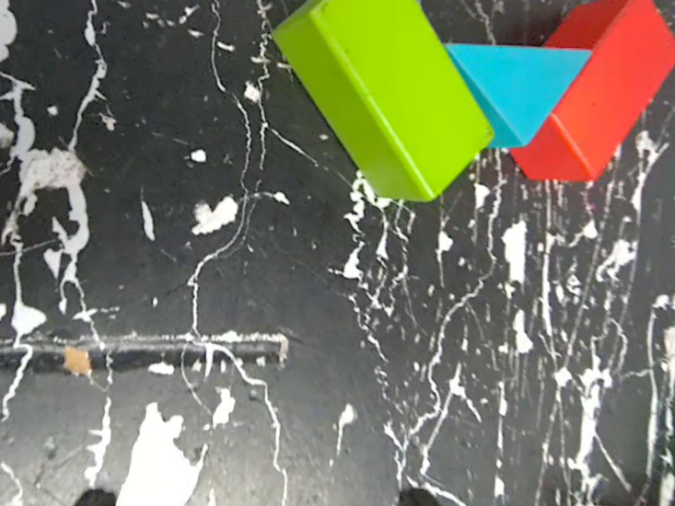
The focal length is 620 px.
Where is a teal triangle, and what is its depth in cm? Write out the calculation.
Position in the image: (515, 77)
Endpoints: (515, 146), (518, 46)
Apparent size = √((518 - 515)² + (146 - 46)²) = 100 px
Actual size ≈ 2.7 cm
Distance = focal length × actual size / apparent size = 620 × 2.7 / 100 = 16.7 cm
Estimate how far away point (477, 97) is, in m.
0.18
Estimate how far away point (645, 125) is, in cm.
23.9
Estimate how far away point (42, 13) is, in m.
0.16
